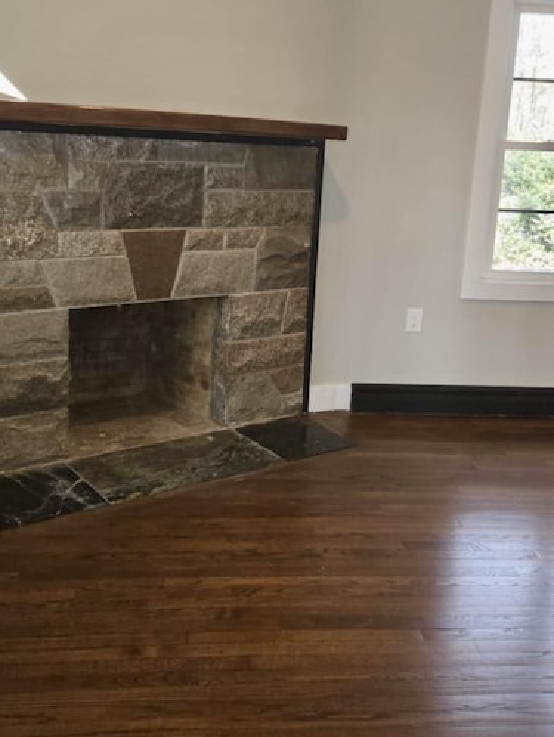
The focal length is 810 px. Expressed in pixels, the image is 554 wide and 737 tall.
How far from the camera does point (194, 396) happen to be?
3835mm

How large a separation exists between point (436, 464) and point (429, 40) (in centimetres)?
192

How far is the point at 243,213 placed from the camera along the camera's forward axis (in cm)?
344

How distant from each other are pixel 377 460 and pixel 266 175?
1.31m

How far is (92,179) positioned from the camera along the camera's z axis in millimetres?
2982

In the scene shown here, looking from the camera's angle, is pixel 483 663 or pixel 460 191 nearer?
pixel 483 663

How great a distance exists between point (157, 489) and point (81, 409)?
0.92m

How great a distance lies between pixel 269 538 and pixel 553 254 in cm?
220

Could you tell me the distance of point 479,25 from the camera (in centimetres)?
364

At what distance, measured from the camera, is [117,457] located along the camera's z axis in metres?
3.30

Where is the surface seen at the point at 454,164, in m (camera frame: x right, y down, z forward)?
(0.85, -0.97, 3.80)

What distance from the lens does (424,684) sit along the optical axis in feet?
6.75

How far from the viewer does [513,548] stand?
2767 mm

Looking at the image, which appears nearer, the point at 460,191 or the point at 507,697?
the point at 507,697

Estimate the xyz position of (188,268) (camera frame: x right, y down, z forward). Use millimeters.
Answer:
(-369, -421, 3347)

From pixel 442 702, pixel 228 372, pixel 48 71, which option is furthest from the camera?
pixel 228 372

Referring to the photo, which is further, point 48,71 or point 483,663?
point 48,71

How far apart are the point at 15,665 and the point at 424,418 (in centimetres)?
249

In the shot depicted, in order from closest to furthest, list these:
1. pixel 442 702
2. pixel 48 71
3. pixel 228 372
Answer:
pixel 442 702 → pixel 48 71 → pixel 228 372

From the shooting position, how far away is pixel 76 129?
2898 mm

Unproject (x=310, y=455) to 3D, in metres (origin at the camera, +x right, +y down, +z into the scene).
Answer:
(0.14, 0.37, 3.45)

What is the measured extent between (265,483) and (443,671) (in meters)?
1.20

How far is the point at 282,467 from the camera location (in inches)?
131
